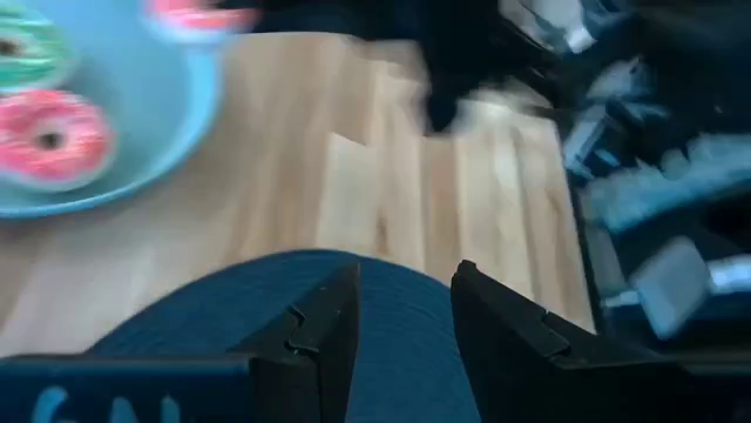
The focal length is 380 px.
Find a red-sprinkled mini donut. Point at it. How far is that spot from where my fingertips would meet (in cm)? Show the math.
Where the fingertips would meet: at (413, 282), depth: about 11.0 cm
Red-sprinkled mini donut: at (55, 134), depth: about 17.1 cm
Forward = object depth - fingertip depth = 17.1 - 11.0 = 6.1 cm
Right of the fingertips: about -15.6 cm
Down from the fingertips: about -5.6 cm
Distance = sqrt(forward^2 + right^2 + down^2) = sqrt(6.1^2 + (-15.6)^2 + (-5.6)^2) = 17.7 cm
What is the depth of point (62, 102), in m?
0.172
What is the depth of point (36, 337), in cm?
15.4
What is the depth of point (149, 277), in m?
0.182
